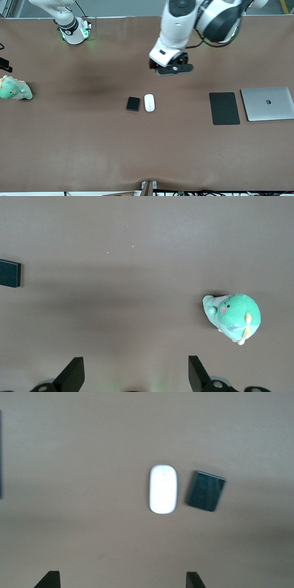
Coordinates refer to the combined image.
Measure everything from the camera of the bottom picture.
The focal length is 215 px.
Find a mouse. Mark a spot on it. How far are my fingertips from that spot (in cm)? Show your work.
Where the fingertips would meet: at (123, 583), depth ≈ 16.4 cm
Mouse: at (163, 488), depth ≈ 48.7 cm
Forward = object depth - fingertip depth = 48.7 - 16.4 = 32.3 cm
Right of the fingertips ≈ 7.2 cm
Down from the fingertips ≈ -9.3 cm
Total distance = √(forward² + right² + down²) = √(32.3² + 7.2² + (-9.3)²) = 34.4 cm
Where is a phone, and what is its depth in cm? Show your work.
Pixel: (206, 491)
Edges: (199, 508), (210, 474)
Apparent size = √((210 - 199)² + (508 - 474)²) = 36 px
Real size ≈ 8.3 cm
Distance = focal length · real size / apparent size = 215 · 8.3 / 36 = 49.6 cm
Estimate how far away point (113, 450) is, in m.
0.49
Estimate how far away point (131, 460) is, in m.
0.49
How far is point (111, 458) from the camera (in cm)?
49.2
